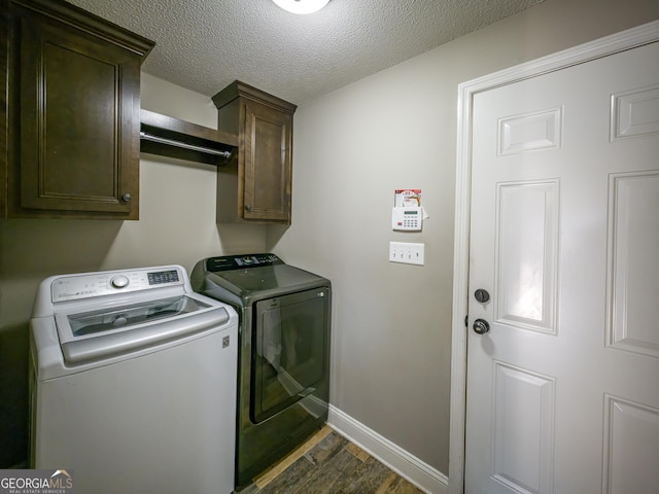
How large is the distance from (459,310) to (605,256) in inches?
23.0

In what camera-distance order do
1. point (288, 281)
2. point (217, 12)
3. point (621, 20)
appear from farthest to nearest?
point (288, 281), point (217, 12), point (621, 20)

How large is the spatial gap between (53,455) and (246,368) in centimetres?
74

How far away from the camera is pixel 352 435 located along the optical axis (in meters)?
1.83

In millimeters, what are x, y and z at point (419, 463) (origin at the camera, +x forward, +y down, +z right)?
(1508, 1207, 502)

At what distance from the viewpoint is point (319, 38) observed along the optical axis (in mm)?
1382

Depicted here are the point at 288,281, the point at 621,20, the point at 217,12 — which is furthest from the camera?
the point at 288,281

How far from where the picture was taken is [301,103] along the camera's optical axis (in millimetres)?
2123

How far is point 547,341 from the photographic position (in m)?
1.14

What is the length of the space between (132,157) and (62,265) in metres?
0.73

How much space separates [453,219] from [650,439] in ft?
3.44

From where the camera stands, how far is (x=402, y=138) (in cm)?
157

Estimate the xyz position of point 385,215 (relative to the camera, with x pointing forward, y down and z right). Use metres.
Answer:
(1.65, -0.19, 0.34)

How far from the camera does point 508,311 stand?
1243mm

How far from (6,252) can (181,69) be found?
53.6 inches

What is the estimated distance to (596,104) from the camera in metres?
1.03

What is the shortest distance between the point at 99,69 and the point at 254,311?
4.61ft

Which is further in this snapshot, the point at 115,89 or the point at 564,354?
the point at 115,89

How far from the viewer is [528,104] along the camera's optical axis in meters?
1.18

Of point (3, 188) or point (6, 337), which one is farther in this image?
point (6, 337)

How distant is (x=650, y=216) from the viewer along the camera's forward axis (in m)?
0.94

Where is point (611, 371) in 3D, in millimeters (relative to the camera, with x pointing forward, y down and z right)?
(1010, 463, 1051)

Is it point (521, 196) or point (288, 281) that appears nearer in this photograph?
point (521, 196)
